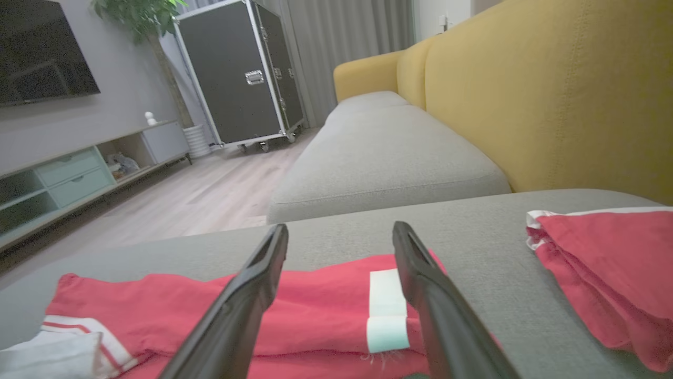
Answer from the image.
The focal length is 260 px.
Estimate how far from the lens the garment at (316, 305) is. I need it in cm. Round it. Its depth is about 22cm.
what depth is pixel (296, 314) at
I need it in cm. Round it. Pixel (296, 314) sits about 21cm away.
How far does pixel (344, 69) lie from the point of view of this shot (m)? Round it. 2.53m, roughly.
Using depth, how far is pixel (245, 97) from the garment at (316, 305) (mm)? The distance is about 2647mm.
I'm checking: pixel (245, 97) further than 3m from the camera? Nope.
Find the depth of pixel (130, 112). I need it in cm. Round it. Maybe 256cm.
